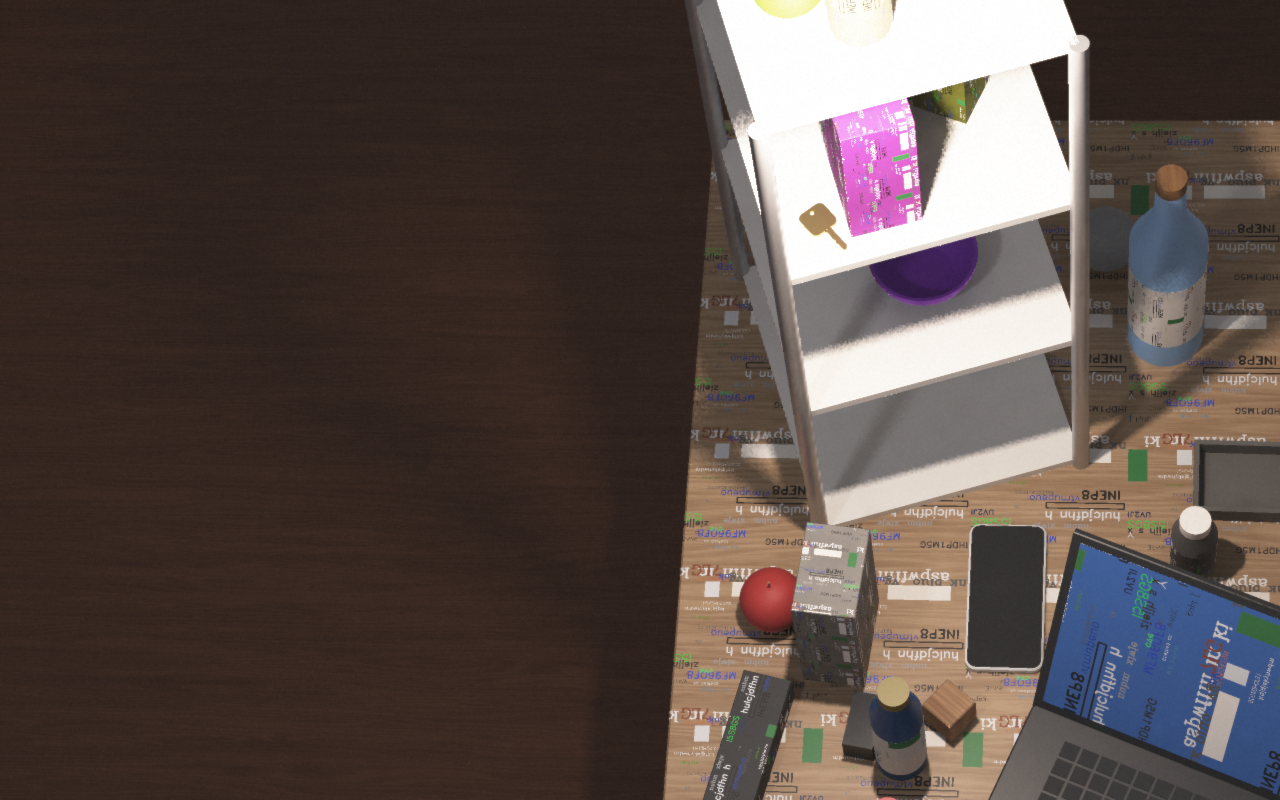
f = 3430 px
Q1. I need to know which is nearer the camera, the box at pixel <875, 166> or the phone at pixel <1006, 598>.
A1. box

Q2. What is the Euclidean distance between the box at pixel <875, 166> and the bottle at pixel <1167, 275> in feet? Just the number.
A2. 1.7

Q3. Test: the phone at pixel <1006, 598> width greater than 0.1 ft?
A3. Yes

